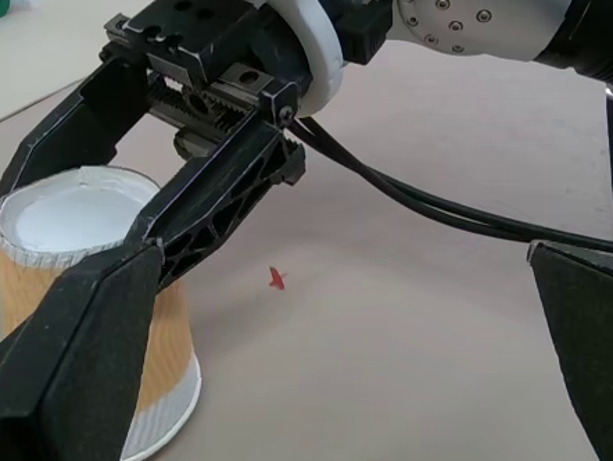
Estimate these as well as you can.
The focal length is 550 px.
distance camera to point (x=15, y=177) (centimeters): 17.6
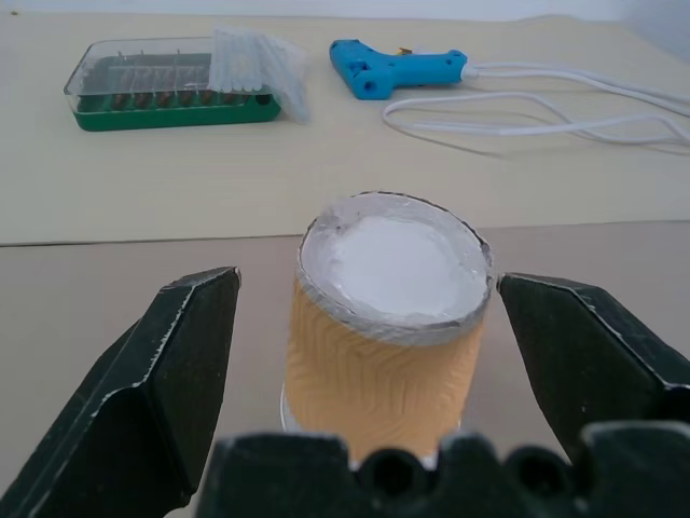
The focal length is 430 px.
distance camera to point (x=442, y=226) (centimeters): 10.4
